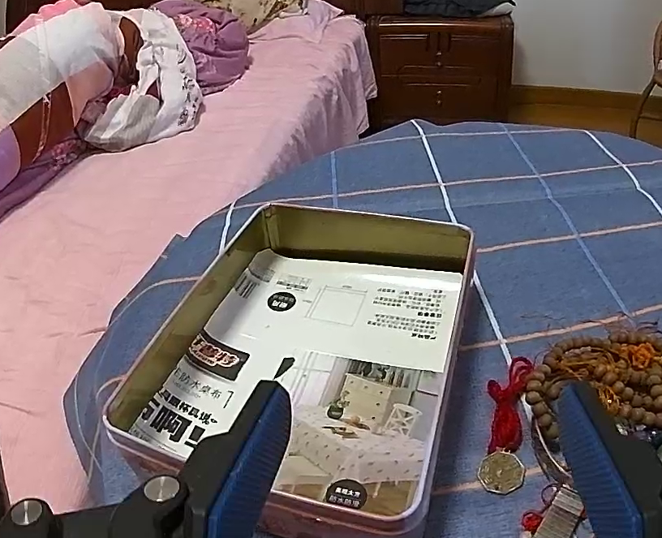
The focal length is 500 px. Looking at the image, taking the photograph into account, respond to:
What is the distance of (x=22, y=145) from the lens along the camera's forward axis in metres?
0.807

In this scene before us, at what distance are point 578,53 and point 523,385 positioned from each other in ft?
7.133

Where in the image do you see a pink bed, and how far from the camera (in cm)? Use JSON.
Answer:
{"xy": [36, 269], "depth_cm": 66.9}

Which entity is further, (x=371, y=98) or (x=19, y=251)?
(x=371, y=98)

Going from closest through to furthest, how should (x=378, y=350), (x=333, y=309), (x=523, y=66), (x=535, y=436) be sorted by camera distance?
1. (x=535, y=436)
2. (x=378, y=350)
3. (x=333, y=309)
4. (x=523, y=66)

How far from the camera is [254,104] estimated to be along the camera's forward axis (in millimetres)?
1104

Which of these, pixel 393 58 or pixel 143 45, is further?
pixel 393 58

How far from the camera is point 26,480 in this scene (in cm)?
39.5

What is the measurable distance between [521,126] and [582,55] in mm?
1842

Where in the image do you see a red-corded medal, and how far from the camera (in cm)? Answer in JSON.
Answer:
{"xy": [499, 468], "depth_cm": 22.2}

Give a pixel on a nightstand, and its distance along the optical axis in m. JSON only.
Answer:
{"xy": [440, 66], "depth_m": 1.688}

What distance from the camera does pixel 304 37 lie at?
60.32 inches

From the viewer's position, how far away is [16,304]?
610 millimetres

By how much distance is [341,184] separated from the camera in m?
0.438

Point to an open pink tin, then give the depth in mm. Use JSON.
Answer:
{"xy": [286, 521], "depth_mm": 191}

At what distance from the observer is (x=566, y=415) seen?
101 millimetres

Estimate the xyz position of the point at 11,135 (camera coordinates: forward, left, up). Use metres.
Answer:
(0.778, 0.614, 0.239)

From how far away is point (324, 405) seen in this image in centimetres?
26.4

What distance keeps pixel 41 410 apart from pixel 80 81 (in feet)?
2.371

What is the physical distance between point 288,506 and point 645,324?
0.809ft

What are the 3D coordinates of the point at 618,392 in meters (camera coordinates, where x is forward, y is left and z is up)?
(0.220, -0.145, -0.065)
